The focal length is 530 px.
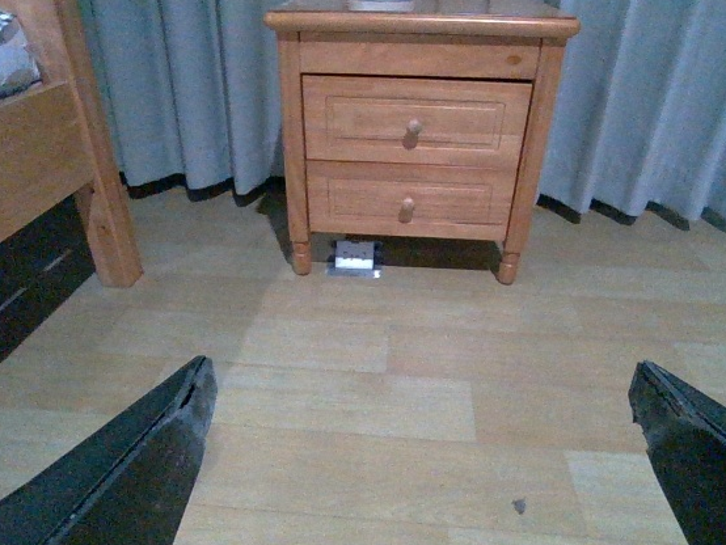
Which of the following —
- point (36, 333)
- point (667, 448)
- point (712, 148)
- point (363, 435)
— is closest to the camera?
point (667, 448)

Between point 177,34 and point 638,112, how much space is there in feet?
3.295

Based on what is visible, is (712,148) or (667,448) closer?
(667,448)

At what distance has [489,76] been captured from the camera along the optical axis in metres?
0.802

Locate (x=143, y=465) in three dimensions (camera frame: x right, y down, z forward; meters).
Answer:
(-0.032, 0.028, 0.077)

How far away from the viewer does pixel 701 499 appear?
0.082 metres

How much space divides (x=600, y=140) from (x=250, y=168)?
0.808m

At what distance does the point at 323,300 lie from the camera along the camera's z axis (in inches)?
40.07

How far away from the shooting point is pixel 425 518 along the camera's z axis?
2.065 ft

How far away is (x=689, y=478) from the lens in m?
0.084

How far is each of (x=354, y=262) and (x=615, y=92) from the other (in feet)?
2.153

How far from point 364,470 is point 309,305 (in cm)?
38.8

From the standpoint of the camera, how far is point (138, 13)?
1116mm

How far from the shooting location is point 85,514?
0.214ft

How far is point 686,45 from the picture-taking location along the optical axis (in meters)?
1.013

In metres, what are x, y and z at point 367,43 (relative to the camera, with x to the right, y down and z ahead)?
(0.007, -0.350, 0.796)

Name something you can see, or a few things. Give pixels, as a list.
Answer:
- nightstand (422,20)
